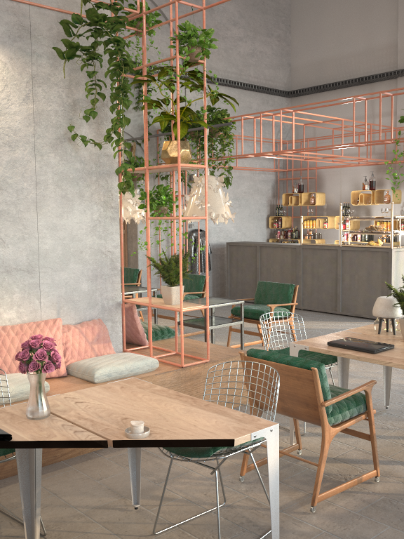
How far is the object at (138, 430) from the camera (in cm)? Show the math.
Edges: (124, 430), (149, 430)
Real size ≈ 11.4 cm
Apparent size = 149 - 124 = 25 px
Focal length ≈ 620 px
Distance = focal length × real size / apparent size = 620 × 11.4 / 25 = 282.7 cm
